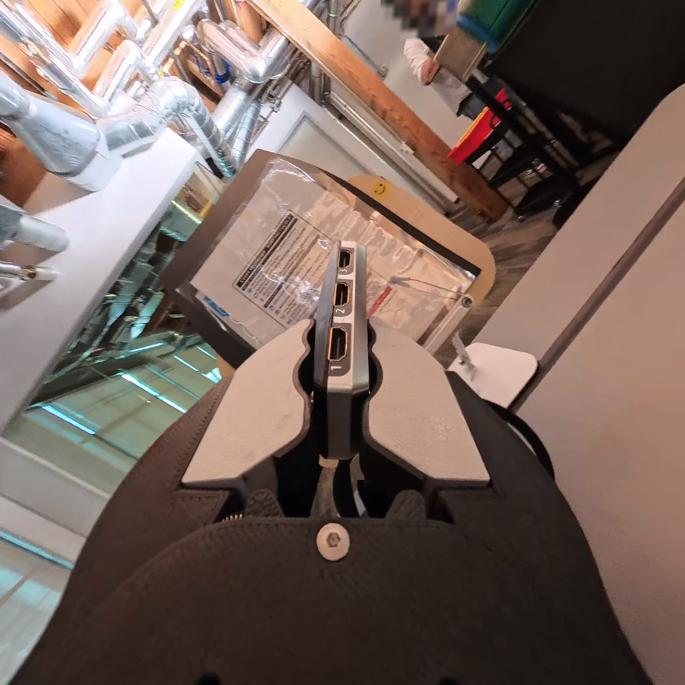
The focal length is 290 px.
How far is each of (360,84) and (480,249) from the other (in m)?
2.908

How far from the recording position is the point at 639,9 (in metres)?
0.653

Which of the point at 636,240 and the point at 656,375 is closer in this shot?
the point at 656,375

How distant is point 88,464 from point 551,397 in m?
3.726

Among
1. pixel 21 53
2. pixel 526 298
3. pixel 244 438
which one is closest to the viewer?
pixel 244 438

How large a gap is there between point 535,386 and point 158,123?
290.9cm

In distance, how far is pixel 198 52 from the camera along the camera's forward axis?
2499 millimetres

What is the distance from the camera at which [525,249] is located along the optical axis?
2.005 meters

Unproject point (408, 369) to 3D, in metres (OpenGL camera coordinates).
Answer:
(0.022, -0.009, -0.096)

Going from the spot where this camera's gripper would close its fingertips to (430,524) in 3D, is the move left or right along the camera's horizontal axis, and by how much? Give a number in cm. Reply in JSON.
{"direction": "right", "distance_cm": 1.6}

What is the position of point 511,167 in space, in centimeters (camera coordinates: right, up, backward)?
(116.3, 120.5, -197.5)

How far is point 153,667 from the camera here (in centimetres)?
3.8

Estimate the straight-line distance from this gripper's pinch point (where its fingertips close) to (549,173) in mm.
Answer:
2988

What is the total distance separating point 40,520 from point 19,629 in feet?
2.461

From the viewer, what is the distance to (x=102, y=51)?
7.055 feet

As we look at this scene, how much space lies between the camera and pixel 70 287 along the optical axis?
2.332 metres

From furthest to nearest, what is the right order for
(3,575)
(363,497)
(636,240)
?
1. (3,575)
2. (636,240)
3. (363,497)

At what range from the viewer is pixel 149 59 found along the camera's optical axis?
1.988 meters

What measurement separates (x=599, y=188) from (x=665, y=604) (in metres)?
0.585

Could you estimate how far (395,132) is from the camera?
258.5cm

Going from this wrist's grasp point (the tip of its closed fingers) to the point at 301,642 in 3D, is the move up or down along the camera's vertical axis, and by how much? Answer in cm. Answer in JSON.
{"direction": "down", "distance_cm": 5.1}

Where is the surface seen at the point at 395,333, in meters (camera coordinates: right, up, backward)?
(0.021, 0.004, -0.115)

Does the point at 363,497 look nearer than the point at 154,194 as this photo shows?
Yes

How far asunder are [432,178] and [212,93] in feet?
10.027

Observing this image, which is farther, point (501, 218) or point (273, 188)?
point (501, 218)

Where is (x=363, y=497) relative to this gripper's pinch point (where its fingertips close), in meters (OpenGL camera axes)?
(0.014, -0.112, -0.047)

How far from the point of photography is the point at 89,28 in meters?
1.808
